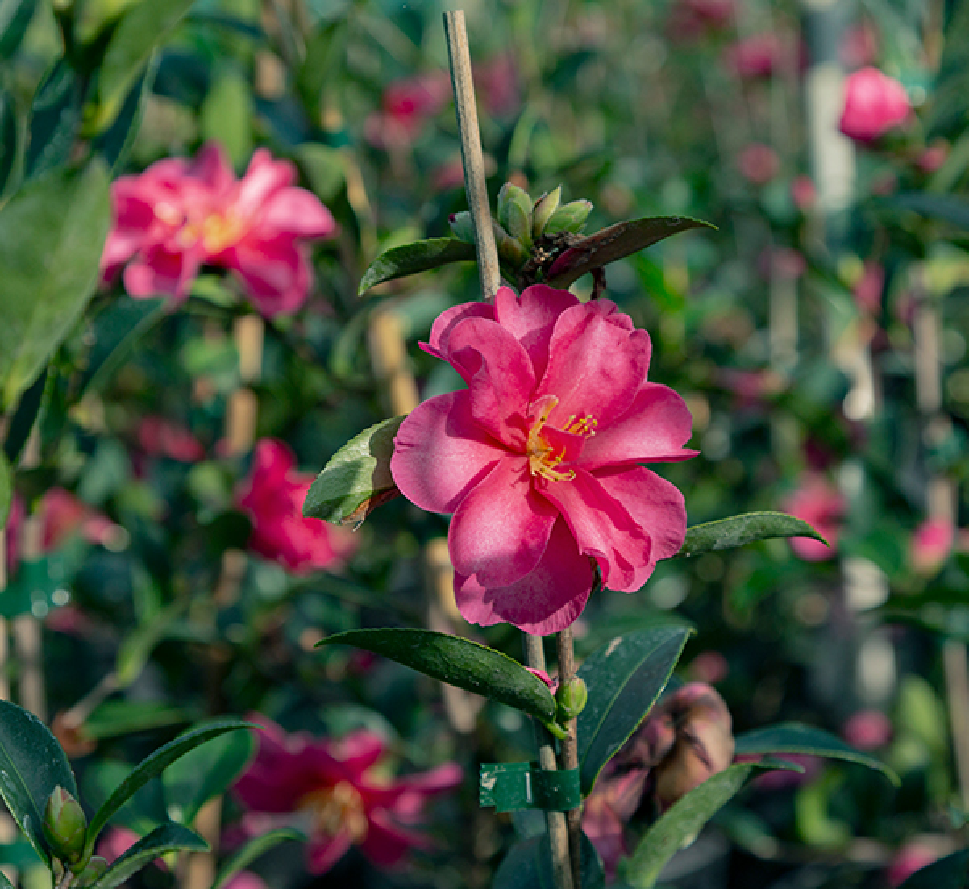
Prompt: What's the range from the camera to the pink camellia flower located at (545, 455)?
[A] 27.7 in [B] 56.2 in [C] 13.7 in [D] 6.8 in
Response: [C] 13.7 in

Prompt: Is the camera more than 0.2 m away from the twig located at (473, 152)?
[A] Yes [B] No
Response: [A] Yes

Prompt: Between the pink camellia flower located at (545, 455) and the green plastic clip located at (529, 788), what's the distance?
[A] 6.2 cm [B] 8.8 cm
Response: [B] 8.8 cm

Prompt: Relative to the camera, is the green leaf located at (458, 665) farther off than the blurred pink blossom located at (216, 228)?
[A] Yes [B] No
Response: [B] No

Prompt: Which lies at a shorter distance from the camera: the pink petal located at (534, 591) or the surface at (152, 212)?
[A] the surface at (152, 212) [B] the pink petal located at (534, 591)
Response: [B] the pink petal located at (534, 591)

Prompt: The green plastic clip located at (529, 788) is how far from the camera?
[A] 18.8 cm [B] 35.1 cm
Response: [B] 35.1 cm

